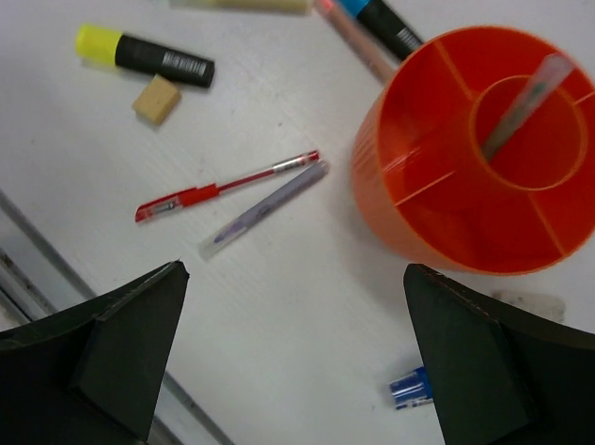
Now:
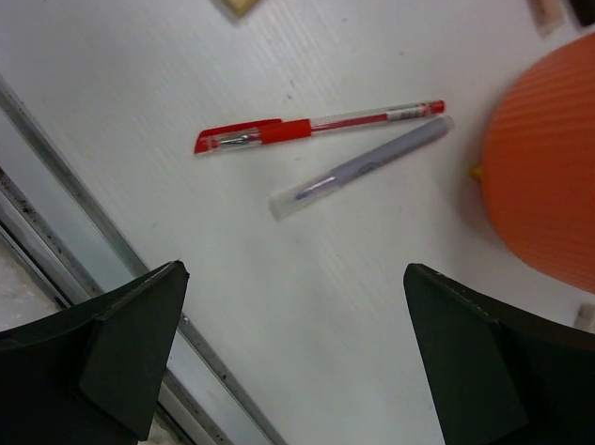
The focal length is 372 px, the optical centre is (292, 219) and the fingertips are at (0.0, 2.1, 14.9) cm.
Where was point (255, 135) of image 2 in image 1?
[177, 201]
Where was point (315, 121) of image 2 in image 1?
[220, 184]
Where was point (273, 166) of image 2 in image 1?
[195, 221]
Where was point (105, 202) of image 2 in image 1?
[80, 269]
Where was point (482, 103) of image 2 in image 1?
[350, 144]
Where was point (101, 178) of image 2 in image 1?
[76, 253]
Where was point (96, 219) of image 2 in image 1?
[76, 284]
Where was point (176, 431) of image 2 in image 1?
out of view
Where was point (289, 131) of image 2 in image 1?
[201, 194]
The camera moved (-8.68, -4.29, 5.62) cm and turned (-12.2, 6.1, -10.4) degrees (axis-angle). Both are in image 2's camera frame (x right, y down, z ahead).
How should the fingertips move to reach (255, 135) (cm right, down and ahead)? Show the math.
Match in image 1: (177, 201)
Lens distortion: small
With the camera's turn undone = (177, 201) rotated by (12.2, -6.1, 10.4) degrees = (139, 91)
Parallax in x = 139 - 255 = -116 px
Pixels from centre = 139 - 292 = -153 px
Depth = (focal length × move right - pixels from centre × move ahead) / parallax = (372 × (-8.68) - (-153) × 5.62) / (-116) = (-3228.96 - (-859.86)) / (-116) = -2369.1 / (-116) = 20.4 cm
Right of the camera = (x - centre x) × depth / focal length = (255 - 292) × 20.4 / 372 = -2.0 cm
Down from the camera = (y - centre y) × depth / focal length = (135 - 219) × 20.4 / 372 = -4.6 cm
Offset = (right, down, depth) - fingertips = (-2.0, -4.6, 20.4) - (0.0, 2.1, 14.9) = (-2.0, -6.7, 5.5) cm
Is that point where the fingertips would close? no
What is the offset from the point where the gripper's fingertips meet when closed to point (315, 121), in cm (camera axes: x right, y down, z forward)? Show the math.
Match in image 1: (220, 184)
Lens distortion: small
With the camera's turn undone = (220, 184) rotated by (12.2, -6.1, 10.4) degrees = (189, 82)
Parallax in x = 189 - 315 = -126 px
Pixels from centre = 189 - 292 = -103 px
Depth = (focal length × move right - pixels from centre × move ahead) / parallax = (372 × (-8.68) - (-103) × 5.62) / (-126) = (-3228.96 - (-578.86)) / (-126) = -2650.1 / (-126) = 21.0 cm
Right of the camera = (x - centre x) × depth / focal length = (315 - 292) × 21.0 / 372 = 1.3 cm
Down from the camera = (y - centre y) × depth / focal length = (121 - 219) × 21.0 / 372 = -5.5 cm
Offset = (right, down, depth) - fingertips = (1.3, -5.5, 21.0) - (0.0, 2.1, 14.9) = (1.3, -7.6, 6.1) cm
Is that point where the fingertips would close? no
